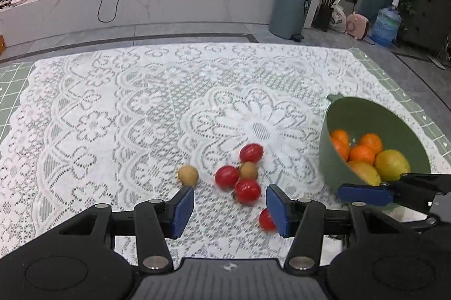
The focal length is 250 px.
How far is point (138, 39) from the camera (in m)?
1.398
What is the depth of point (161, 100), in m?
0.419
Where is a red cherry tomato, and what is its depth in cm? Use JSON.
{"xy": [253, 151], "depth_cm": 33.6}
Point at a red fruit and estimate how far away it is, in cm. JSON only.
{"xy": [247, 190], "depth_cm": 29.3}
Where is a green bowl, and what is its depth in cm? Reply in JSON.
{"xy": [354, 115], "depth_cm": 38.7}
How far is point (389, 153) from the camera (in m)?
0.331
